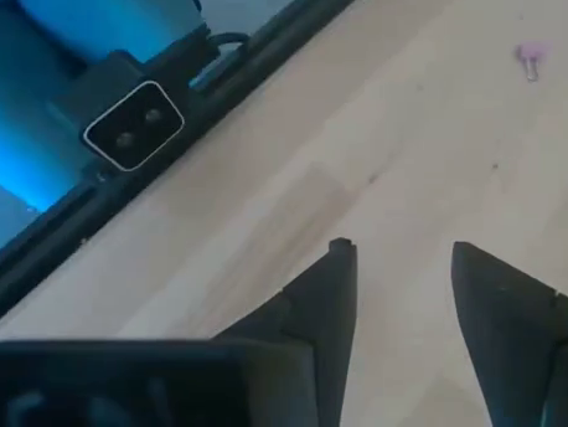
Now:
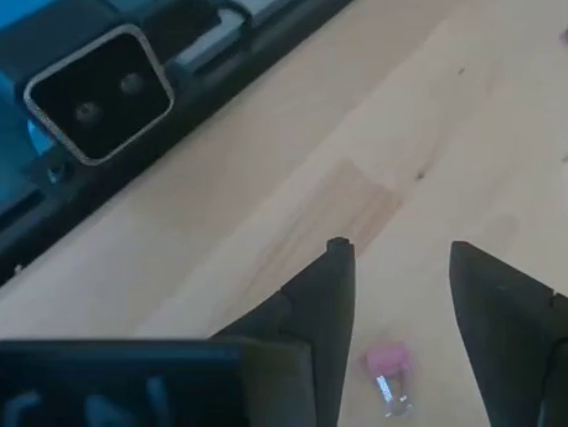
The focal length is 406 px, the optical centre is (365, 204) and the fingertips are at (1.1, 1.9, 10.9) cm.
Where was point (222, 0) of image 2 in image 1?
[221, 37]
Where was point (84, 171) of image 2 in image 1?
[123, 174]
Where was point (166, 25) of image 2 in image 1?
[178, 67]
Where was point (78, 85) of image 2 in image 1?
[117, 122]
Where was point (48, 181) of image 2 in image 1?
[99, 181]
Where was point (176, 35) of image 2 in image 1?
[185, 73]
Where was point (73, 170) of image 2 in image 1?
[115, 174]
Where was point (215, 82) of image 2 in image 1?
[217, 99]
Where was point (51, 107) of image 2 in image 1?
[100, 140]
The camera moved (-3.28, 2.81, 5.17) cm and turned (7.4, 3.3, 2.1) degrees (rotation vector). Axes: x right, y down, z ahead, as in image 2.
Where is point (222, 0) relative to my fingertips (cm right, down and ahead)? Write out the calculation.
In image 1: (221, 37)
Lens distortion: small
Corrected for the turn = (221, 37) rotated by (-7.4, -3.3, -2.1) degrees = (196, 98)
Parallax in y = 98 - 0 = 98 px
Pixels from centre = 98 - 204 = -106 px
Depth = (focal length × move down - pixels from centre × move ahead) / parallax = (406 × 2.81 - (-106) × 5.17) / 98 = (1140.86 - (-548.02)) / 98 = 1688.88 / 98 = 17.2 cm
Right of the camera = (x - centre x) × depth / focal length = (222 - 365) × 17.2 / 406 = -6.1 cm
Down from the camera = (y - centre y) × depth / focal length = (0 - 204) × 17.2 / 406 = -8.6 cm
From the fingertips = (right, down, depth) - fingertips = (-6.1, -8.6, 17.2) - (1.1, 1.9, 10.9) = (-7.2, -10.5, 6.3) cm
Would closing now pinch that exact spot? no
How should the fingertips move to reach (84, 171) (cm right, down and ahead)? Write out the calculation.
In image 1: (123, 174)
Lens distortion: small
Corrected for the turn = (123, 174) rotated by (-7.4, -3.3, -2.1) degrees = (90, 236)
Parallax in y = 236 - 171 = 65 px
Pixels from centre = 236 - 204 = 32 px
Depth = (focal length × move down - pixels from centre × move ahead) / parallax = (406 × 2.81 - 32 × 5.17) / 65 = (1140.86 - 165.44) / 65 = 975.42 / 65 = 15.0 cm
Right of the camera = (x - centre x) × depth / focal length = (84 - 365) × 15.0 / 406 = -10.4 cm
Down from the camera = (y - centre y) × depth / focal length = (171 - 204) × 15.0 / 406 = -1.2 cm
From the fingertips = (right, down, depth) - fingertips = (-10.4, -1.2, 15.0) - (1.1, 1.9, 10.9) = (-11.5, -3.1, 4.1) cm
Would closing now pinch that exact spot? no
